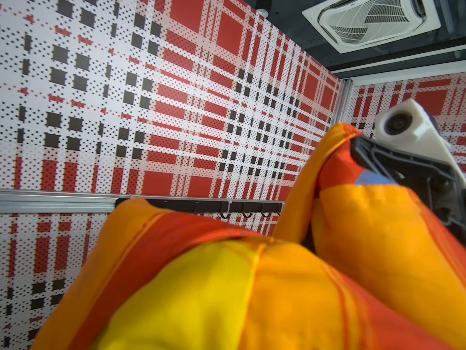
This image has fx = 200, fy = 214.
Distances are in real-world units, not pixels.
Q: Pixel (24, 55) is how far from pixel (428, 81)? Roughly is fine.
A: 100 cm
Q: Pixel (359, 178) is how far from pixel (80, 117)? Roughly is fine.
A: 42 cm
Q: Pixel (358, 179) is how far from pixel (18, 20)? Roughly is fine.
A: 47 cm
